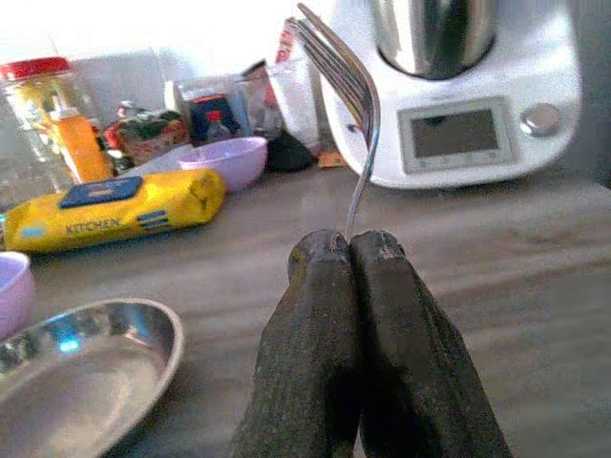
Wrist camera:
How far from the surface at (480, 146) is the surface at (200, 66) (mm)? No need to be exact. Leave out the unit.
Answer:
516
Am I right that the surface at (480, 146) is closer to the camera than the surface at (249, 118), or not?
Answer:
yes
Which one is deeper in the image, the surface at (328, 304) or the surface at (200, 66)?
Answer:
surface at (200, 66)
Kindly provide the distance between the surface at (319, 90) and the surface at (36, 95). [mm] No need to be exact. Leave out the unit.
Answer:
486
